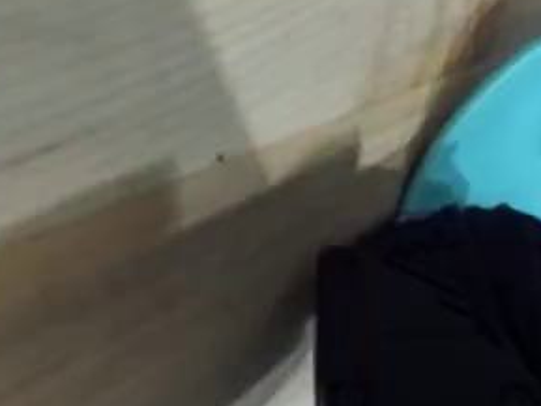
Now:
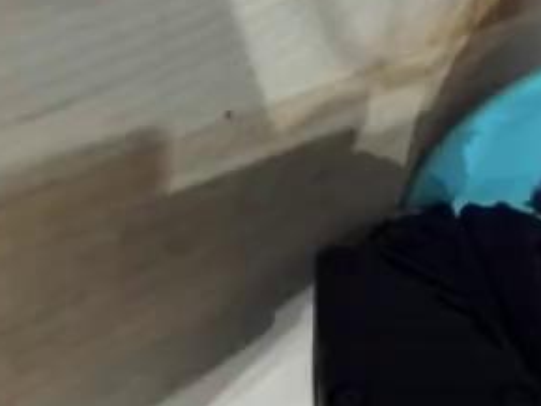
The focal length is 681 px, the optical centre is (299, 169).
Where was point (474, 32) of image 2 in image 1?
[452, 75]
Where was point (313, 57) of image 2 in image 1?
[303, 98]
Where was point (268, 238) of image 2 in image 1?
[258, 291]
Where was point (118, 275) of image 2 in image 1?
[105, 336]
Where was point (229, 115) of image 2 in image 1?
[220, 158]
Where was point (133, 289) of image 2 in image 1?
[121, 350]
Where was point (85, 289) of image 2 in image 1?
[70, 351]
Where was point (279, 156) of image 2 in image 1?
[270, 202]
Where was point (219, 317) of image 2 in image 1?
[208, 378]
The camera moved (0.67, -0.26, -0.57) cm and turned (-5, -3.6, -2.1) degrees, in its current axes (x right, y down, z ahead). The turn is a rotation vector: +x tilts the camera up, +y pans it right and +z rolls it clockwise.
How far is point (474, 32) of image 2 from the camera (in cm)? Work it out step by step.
Match in image 1: (452, 75)
Lens distortion: small
Corrected for the turn = (452, 75) rotated by (5, 3.6, 2.1) degrees = (505, 18)
Parallax in x = 505 - 474 = 31 px
Pixels from centre = 505 - 299 = 206 px
Depth = (focal length × move right - pixels from centre × move ahead) / parallax = (681 × 0.67 - 206 × (-0.57)) / 31 = (456.27 - (-117.42)) / 31 = 573.69 / 31 = 18.5 cm
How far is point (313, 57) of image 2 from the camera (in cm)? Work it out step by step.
Match in image 1: (303, 98)
Lens distortion: small
Corrected for the turn = (303, 98) rotated by (5, 3.6, 2.1) degrees = (350, 38)
Parallax in x = 350 - 313 = 37 px
Pixels from centre = 350 - 299 = 51 px
Depth = (focal length × move right - pixels from centre × move ahead) / parallax = (681 × 0.67 - 51 × (-0.57)) / 37 = (456.27 - (-29.07)) / 37 = 485.34 / 37 = 13.1 cm
